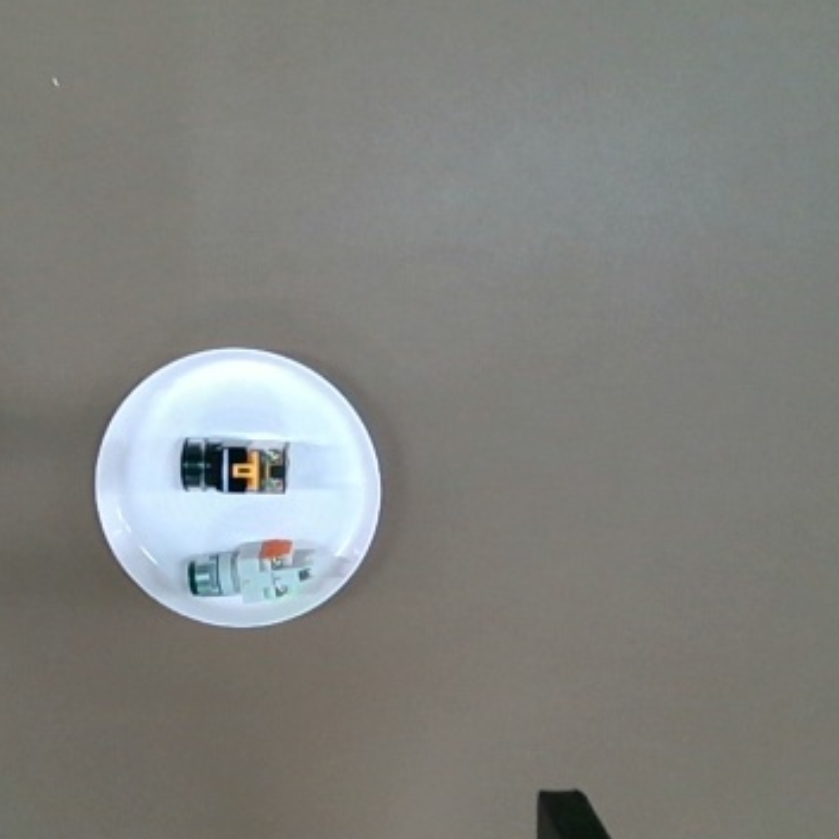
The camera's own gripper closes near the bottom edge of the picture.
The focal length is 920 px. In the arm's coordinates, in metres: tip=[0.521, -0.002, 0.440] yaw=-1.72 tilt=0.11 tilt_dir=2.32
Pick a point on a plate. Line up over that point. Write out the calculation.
Plate: pixel (229, 395)
Going straight down, the gripper lands at: (348, 433)
Offset right in the picture ≈ -0.076 m
Offset up in the picture ≈ 0.025 m
Picture right, in the arm's axes = (cos(yaw), sin(yaw)) = (cos(-1.72), sin(-1.72)) = (-0.149, -0.989)
Picture up, in the arm's axes = (-sin(yaw), cos(yaw)) = (0.989, -0.149)
Move = offset right · picture right + offset up · picture up = -0.076 · (-0.149, -0.989) + 0.025 · (0.989, -0.149) = (0.036, 0.071) m
Goal = tip + move = (0.521, -0.002) + (0.036, 0.071) = (0.557, 0.069) m
Length of the move = √(0.036² + 0.071²) = 0.080 m
Lined up before moving (within 0.02 m)? 0.080 ≥ 0.02, so no
